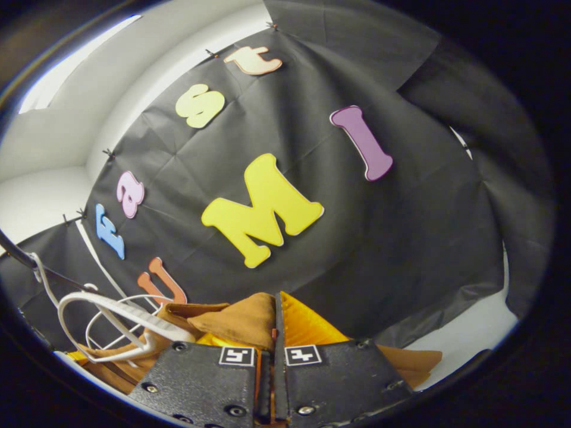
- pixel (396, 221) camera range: 57.9 cm.
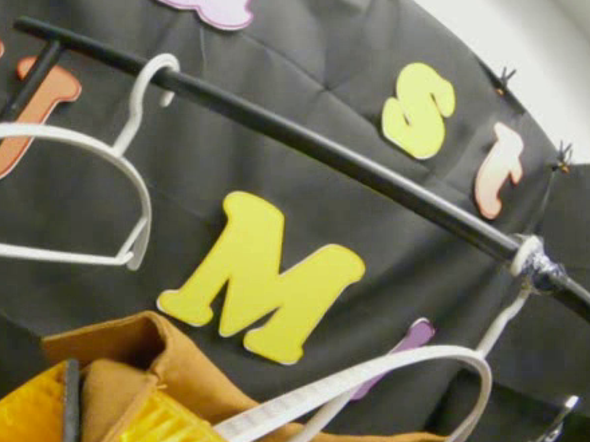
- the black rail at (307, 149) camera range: 25.6 cm.
